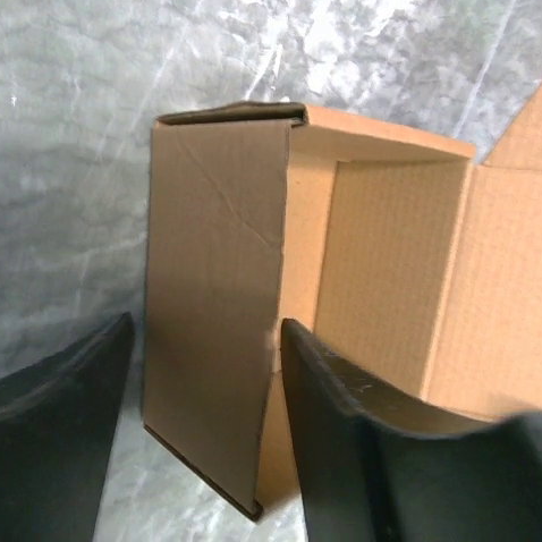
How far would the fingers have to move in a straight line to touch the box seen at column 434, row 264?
0.085 m
